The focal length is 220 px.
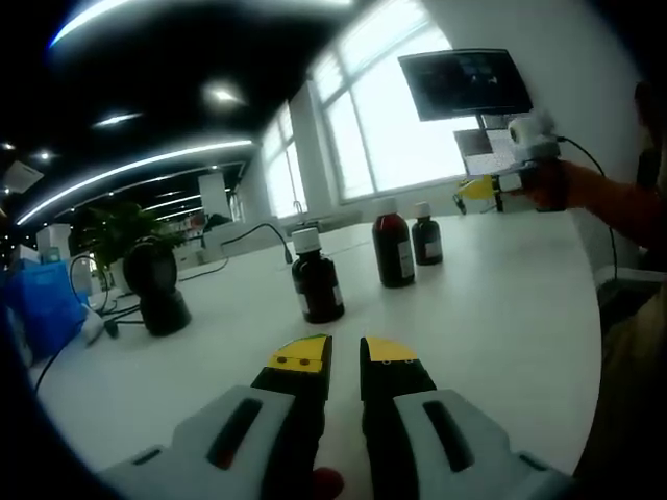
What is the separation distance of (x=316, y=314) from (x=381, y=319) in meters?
0.073

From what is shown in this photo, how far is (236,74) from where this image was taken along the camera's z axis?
1.855m

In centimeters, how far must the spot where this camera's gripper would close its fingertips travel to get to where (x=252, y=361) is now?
12.8

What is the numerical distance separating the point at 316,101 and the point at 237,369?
2.633 metres

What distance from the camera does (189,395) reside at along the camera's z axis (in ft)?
0.445

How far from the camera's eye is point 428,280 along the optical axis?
30.1cm

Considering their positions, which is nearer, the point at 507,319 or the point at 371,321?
the point at 507,319

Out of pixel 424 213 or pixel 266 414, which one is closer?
pixel 266 414

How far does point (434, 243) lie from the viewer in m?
0.330

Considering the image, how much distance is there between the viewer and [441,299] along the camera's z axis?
23.9 centimetres

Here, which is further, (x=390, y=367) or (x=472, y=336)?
(x=472, y=336)

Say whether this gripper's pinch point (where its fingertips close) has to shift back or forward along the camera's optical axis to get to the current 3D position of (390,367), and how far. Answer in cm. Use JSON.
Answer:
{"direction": "back", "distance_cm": 4.1}

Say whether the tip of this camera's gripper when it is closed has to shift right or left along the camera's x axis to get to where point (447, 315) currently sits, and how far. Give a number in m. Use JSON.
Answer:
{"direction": "right", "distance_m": 0.113}

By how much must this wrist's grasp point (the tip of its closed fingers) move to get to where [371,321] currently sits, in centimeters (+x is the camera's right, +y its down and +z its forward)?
(3.6, 3.1, 11.0)

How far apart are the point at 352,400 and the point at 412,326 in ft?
0.341

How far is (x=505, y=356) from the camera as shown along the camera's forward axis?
112mm

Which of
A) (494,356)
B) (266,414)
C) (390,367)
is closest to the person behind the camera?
(266,414)

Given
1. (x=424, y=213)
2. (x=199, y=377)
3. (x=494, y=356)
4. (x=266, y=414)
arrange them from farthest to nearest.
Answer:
1. (x=424, y=213)
2. (x=199, y=377)
3. (x=494, y=356)
4. (x=266, y=414)

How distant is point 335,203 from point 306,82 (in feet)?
5.098

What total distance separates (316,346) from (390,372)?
4.1 centimetres

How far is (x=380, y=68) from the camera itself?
4.563 ft

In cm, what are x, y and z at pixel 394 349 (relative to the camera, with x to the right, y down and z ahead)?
(2.6, 5.0, 9.8)

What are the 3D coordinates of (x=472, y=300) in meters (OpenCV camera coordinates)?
(0.148, 0.059, 0.211)

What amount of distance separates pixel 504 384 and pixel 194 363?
30.1cm

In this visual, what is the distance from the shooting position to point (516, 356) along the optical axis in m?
0.106

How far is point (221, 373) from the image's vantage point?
173 mm

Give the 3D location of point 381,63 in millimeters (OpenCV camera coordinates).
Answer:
(347, -1590, 1362)
